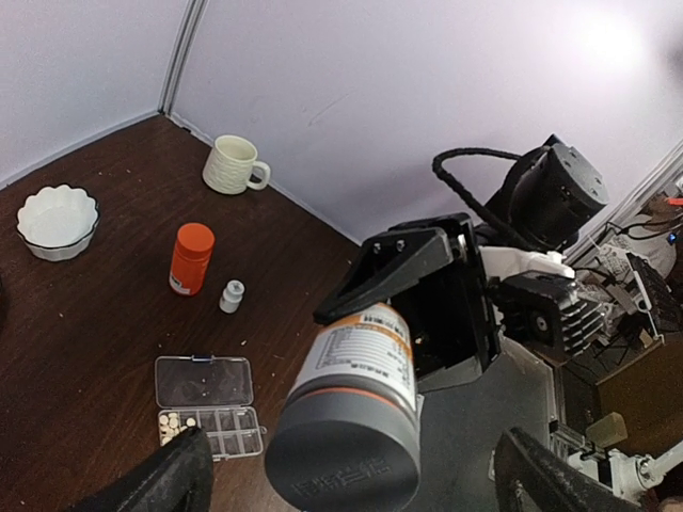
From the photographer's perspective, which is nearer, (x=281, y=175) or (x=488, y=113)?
(x=488, y=113)

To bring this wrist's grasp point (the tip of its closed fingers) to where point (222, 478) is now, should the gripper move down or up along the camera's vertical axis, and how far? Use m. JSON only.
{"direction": "down", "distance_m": 0.205}

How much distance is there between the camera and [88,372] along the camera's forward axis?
1.170 feet

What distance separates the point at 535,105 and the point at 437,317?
569 millimetres

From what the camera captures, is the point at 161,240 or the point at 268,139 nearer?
the point at 161,240

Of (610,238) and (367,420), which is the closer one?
(367,420)

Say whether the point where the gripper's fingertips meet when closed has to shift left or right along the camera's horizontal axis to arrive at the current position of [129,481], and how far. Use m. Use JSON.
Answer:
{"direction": "left", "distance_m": 0.049}

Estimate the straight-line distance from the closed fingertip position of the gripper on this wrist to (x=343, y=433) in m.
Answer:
0.007

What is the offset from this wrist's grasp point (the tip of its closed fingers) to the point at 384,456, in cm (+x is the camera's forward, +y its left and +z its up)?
(0.4, -0.9, -0.4)

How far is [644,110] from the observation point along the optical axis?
49.0 cm

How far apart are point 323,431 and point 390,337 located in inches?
2.54

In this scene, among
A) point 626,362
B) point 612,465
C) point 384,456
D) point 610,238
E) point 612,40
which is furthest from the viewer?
point 626,362

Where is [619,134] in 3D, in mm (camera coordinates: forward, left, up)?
(538, -525, 258)

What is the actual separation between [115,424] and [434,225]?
416 mm

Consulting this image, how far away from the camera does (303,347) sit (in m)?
0.56

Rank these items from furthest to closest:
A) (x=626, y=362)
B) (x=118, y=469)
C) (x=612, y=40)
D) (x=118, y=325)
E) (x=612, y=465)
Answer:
(x=626, y=362) → (x=612, y=465) → (x=612, y=40) → (x=118, y=325) → (x=118, y=469)

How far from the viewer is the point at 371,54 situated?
621mm

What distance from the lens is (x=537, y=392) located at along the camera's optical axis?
2.540 feet

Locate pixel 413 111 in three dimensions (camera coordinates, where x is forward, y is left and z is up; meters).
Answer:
(0.661, -0.123, 0.307)

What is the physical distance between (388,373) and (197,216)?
0.59m

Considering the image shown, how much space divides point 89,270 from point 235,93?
1.733 feet

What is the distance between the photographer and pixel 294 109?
733 mm

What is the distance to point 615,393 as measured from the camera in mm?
2290

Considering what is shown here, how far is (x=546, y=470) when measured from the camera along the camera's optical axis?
65 mm

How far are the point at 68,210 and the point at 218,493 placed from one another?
1.572ft

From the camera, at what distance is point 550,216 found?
0.709ft

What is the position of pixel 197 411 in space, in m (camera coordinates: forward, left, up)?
(0.397, 0.192, -0.181)
